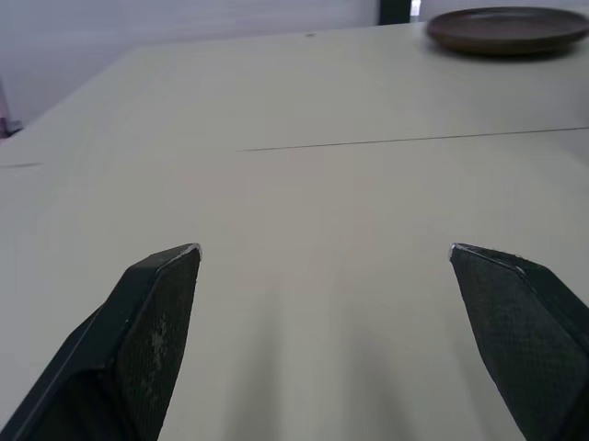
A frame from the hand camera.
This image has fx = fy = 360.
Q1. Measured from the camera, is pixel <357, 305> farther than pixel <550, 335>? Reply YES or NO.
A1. YES

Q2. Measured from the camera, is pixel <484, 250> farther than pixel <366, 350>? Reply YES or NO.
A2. NO

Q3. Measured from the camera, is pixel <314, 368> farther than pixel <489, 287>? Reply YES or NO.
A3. YES

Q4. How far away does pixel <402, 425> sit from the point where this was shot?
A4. approximately 124 millimetres

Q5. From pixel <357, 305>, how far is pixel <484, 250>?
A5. approximately 82 millimetres

